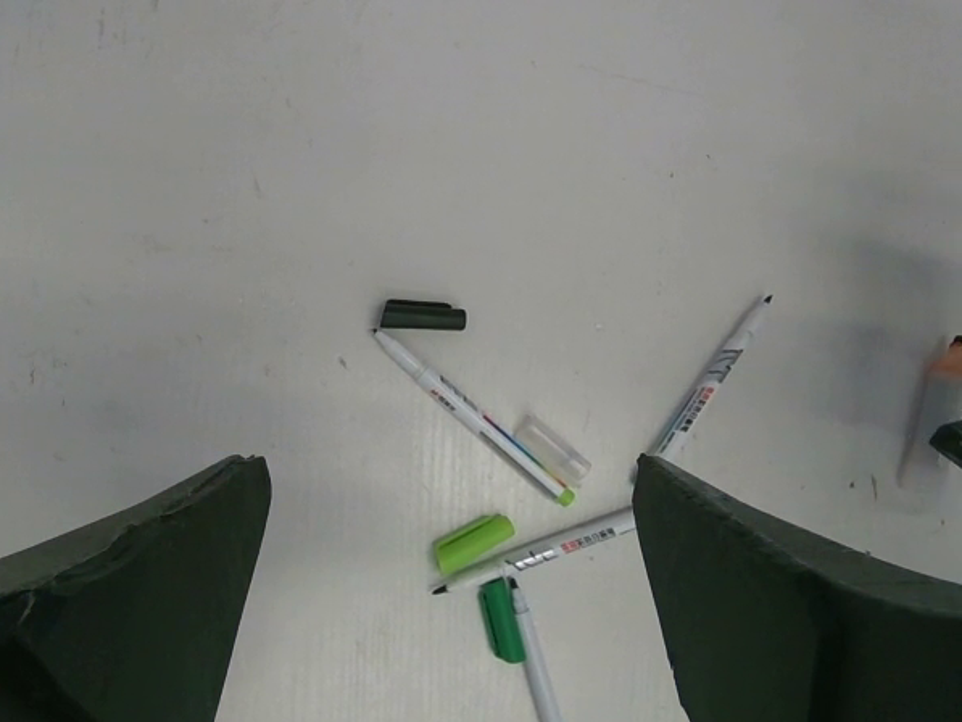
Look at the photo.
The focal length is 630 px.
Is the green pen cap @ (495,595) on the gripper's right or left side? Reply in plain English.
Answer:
With the gripper as reference, the green pen cap @ (495,595) sits to the right.
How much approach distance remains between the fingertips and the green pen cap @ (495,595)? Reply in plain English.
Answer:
In the gripper's forward direction, the gap from the tips to the green pen cap @ (495,595) measures 40 mm.
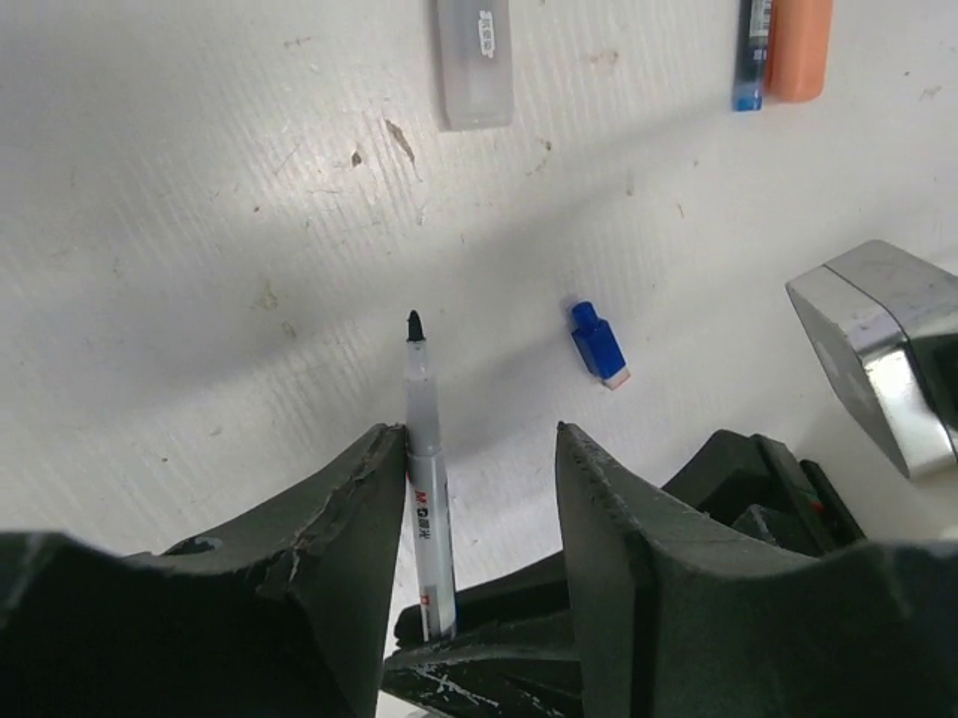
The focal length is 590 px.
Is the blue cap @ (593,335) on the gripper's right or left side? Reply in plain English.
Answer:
With the gripper as reference, the blue cap @ (593,335) sits to the right.
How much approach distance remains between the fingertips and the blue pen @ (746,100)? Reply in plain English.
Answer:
In the gripper's forward direction, the gap from the tips to the blue pen @ (746,100) measures 163 mm.
